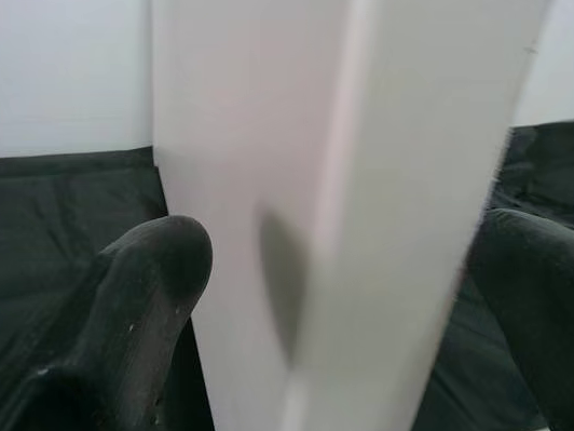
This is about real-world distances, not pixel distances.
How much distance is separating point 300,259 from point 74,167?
485mm

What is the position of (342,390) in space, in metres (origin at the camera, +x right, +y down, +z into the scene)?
(0.013, 0.042, 0.105)

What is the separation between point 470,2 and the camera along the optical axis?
6.9cm

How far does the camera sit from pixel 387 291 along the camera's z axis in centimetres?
9.3

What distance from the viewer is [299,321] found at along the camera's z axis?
0.099 m

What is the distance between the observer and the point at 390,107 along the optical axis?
75 millimetres

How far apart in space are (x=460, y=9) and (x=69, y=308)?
0.247ft

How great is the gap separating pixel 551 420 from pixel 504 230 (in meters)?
0.033

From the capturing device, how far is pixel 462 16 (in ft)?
0.229

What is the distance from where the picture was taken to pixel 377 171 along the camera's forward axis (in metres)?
0.080

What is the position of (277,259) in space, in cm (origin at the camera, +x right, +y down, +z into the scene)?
(-0.2, 1.1, 10.9)

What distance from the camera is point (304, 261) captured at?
0.309ft

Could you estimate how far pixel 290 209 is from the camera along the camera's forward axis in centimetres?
10.0

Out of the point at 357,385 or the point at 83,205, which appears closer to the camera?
the point at 357,385

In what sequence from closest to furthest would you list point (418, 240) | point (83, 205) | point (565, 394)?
point (565, 394) → point (418, 240) → point (83, 205)

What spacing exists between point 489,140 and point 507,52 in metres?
0.016

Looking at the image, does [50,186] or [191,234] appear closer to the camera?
[191,234]

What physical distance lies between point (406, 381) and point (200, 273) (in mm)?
58

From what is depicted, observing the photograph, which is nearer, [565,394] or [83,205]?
[565,394]

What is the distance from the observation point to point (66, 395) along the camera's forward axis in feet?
0.181

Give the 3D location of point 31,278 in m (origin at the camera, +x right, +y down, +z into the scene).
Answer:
(-0.189, 0.046, 0.332)

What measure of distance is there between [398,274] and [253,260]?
47mm

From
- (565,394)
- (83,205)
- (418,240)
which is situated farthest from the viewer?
(83,205)
